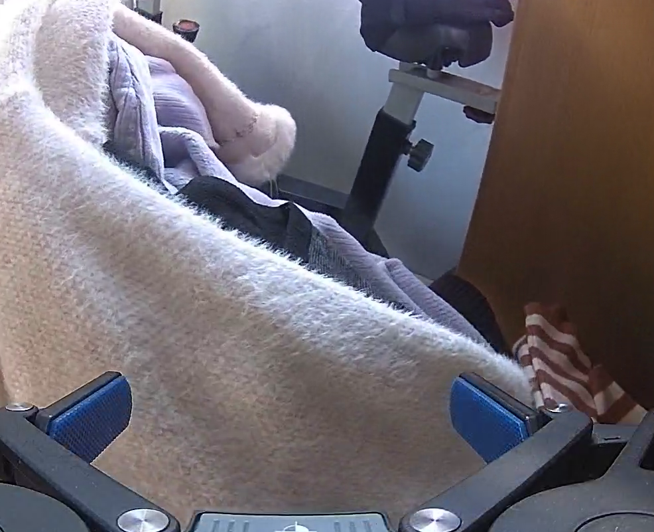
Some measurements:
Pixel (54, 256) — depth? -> The camera is 13.5 cm from pixel (54, 256).
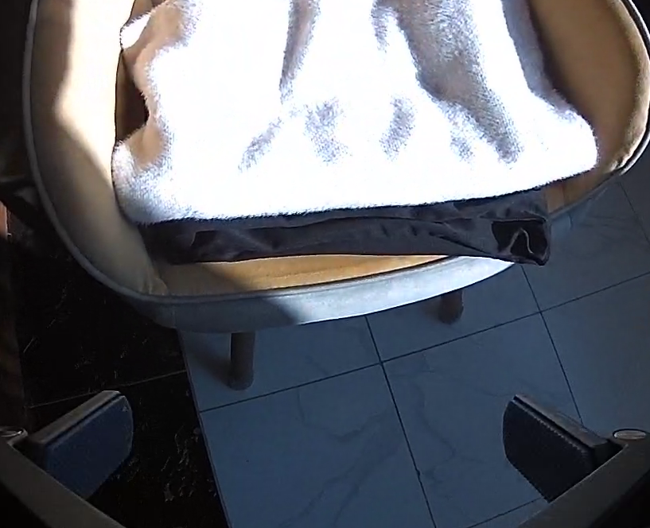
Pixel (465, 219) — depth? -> The camera is 45.8 cm from pixel (465, 219).
